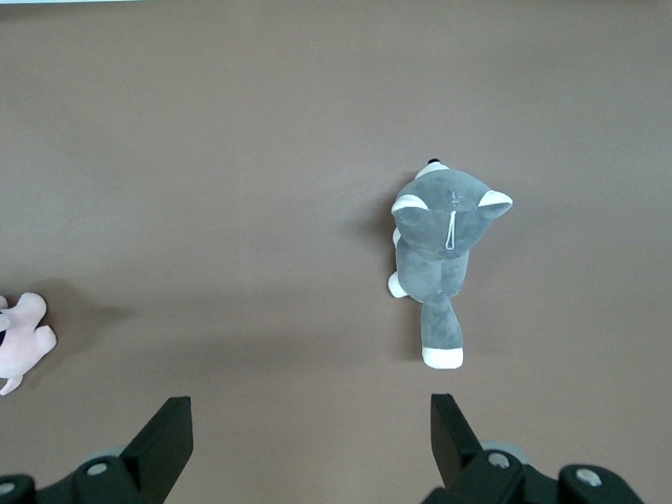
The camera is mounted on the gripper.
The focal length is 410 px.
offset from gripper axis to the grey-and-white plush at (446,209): right 13.7 centimeters, then up 7.5 centimeters
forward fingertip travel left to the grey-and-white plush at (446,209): 31.0 centimeters
